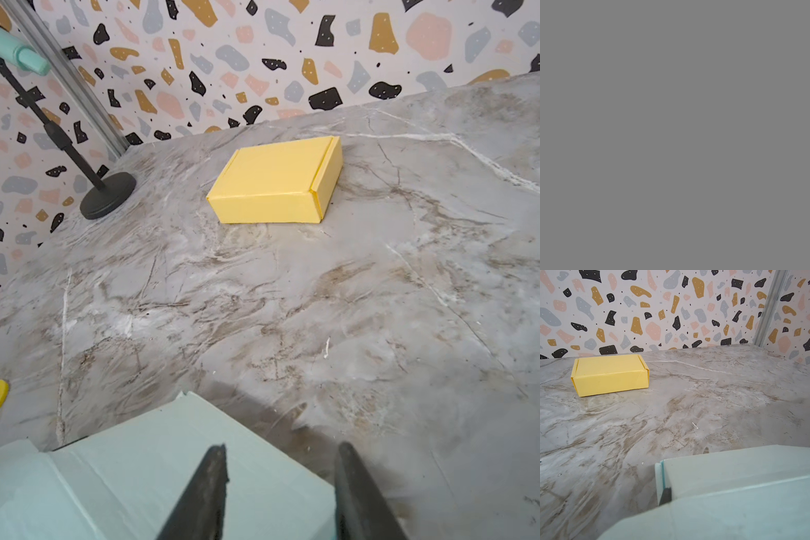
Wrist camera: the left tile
Determine the vertical component, in the gripper camera image, of the mint paper box at (113, 493)'s offset from the gripper's pointing line. In inches, please. Tell me briefly. 3.8 in down relative to the gripper axis.
After going 34 in forward, am I still short of the yellow box at (275, 181)? Return a boolean. False
What is the depth gap between the gripper fingertips and the mint paper box at (113, 493), along the approach direction only? In inches, please. Tell me briefly. About 2.0 in, forward only.
How far do I shift left or right to line up with the mint paper box at (113, 493)? In inches, please. Answer in a sentence. I'd say 3.4 in to the left.
Is the gripper pointing at the yellow box at (275, 181) tightly enough, meaning within 0.34 in? Return a boolean. False
